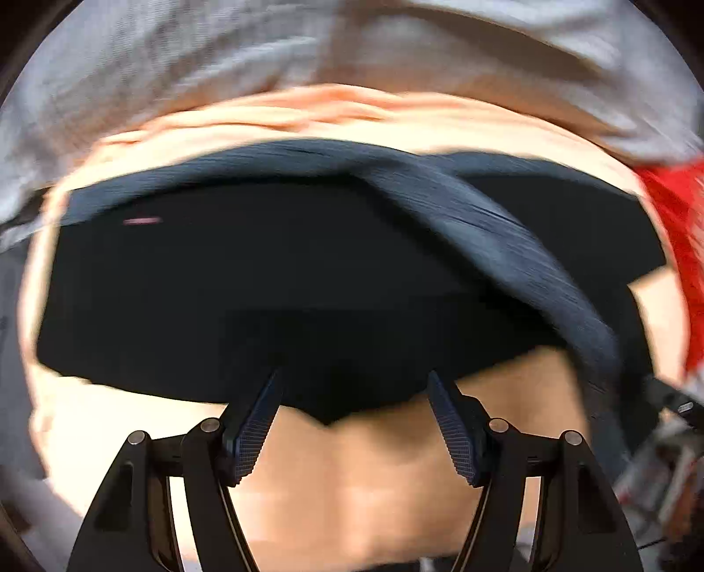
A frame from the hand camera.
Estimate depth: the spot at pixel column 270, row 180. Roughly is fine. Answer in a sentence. The spot at pixel column 270, row 180 appears at a camera distance of 183 mm.
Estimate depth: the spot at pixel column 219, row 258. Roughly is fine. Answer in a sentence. The spot at pixel column 219, row 258 appears at a camera distance of 163 mm.
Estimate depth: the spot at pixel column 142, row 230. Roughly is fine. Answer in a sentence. The spot at pixel column 142, row 230 appears at a camera distance of 162 mm.
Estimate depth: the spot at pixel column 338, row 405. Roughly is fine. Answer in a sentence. The spot at pixel column 338, row 405 appears at a camera distance of 156 mm.
